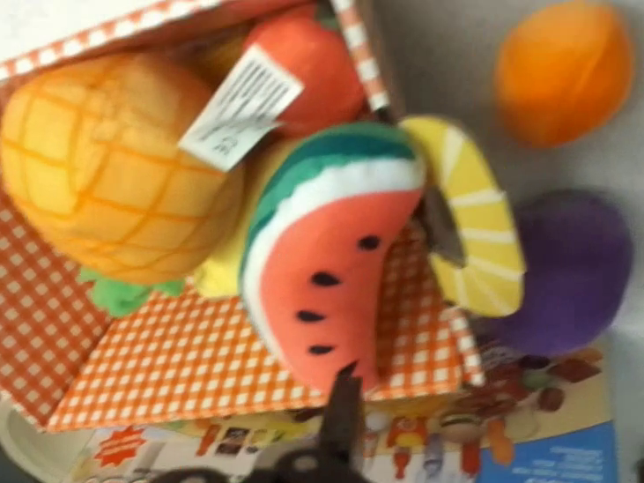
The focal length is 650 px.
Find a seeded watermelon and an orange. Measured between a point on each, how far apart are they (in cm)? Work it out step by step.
Seeded watermelon: at (340, 196), depth: about 19.8 cm
Orange: at (564, 67), depth: about 24.2 cm
Difference in the image plane: about 9.7 cm
Depth difference = 24.2 - 19.8 = 4.4 cm
Distance = sqrt(difference in the image plane^2 + depth difference^2) = sqrt(9.7^2 + 4.4^2) = 10.7 cm
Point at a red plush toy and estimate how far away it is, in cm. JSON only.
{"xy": [305, 47], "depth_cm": 22.0}
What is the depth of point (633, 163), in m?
0.307
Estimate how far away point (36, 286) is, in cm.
36.6
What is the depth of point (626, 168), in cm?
31.0
